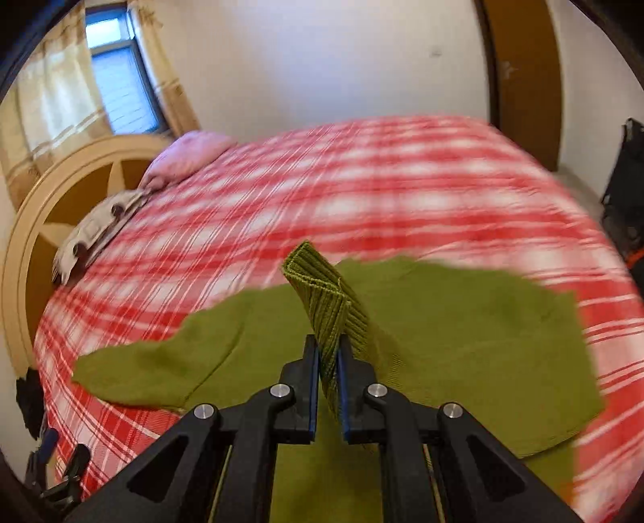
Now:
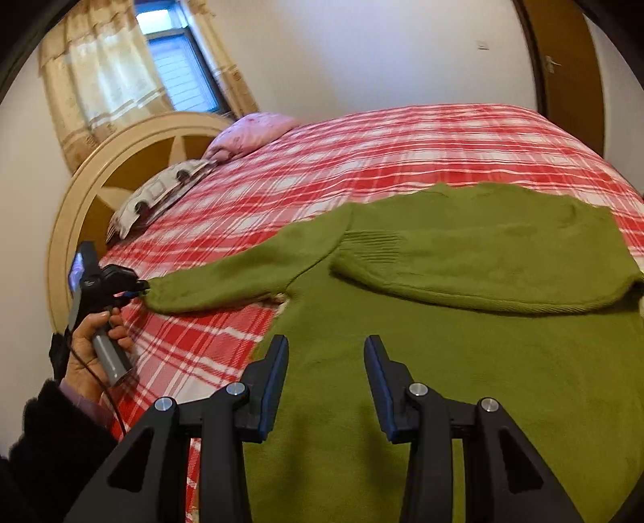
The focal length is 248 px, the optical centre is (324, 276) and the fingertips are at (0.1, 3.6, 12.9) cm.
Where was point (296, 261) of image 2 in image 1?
[192, 370]
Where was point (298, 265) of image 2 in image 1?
[194, 376]
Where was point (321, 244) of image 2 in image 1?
[214, 350]
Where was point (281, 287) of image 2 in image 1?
[180, 403]
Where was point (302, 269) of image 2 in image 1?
[195, 384]
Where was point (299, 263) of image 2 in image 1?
[194, 373]
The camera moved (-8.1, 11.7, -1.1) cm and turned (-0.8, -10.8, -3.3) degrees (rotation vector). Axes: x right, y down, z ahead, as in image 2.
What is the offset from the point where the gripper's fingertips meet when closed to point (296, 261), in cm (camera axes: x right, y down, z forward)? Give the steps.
In image 1: (192, 370)
Lens distortion: too large to triangulate
Estimated depth ≈ 28.0 cm
Right of the camera = (x - centre x) × depth / focal length = (296 - 324) × 28.0 / 248 = -3.2 cm
Down from the camera = (y - centre y) × depth / focal length = (261 - 276) × 28.0 / 248 = -1.7 cm
From the fingertips = (right, down, depth) - fingertips = (-3.2, -1.7, 28.0) - (0.1, 3.6, 12.9) = (-3.3, -5.3, 15.1) cm
Between the fingers? no
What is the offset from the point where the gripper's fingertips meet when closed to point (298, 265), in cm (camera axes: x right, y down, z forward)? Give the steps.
In image 1: (194, 376)
Lens distortion: too large to triangulate
Estimated depth ≈ 27.2 cm
Right of the camera = (x - centre x) × depth / focal length = (298 - 324) × 27.2 / 248 = -2.9 cm
Down from the camera = (y - centre y) × depth / focal length = (265 - 276) × 27.2 / 248 = -1.2 cm
From the fingertips = (right, down, depth) - fingertips = (-2.9, -1.2, 27.2) - (0.1, 3.6, 12.9) = (-3.0, -4.8, 14.3) cm
Between the fingers? no
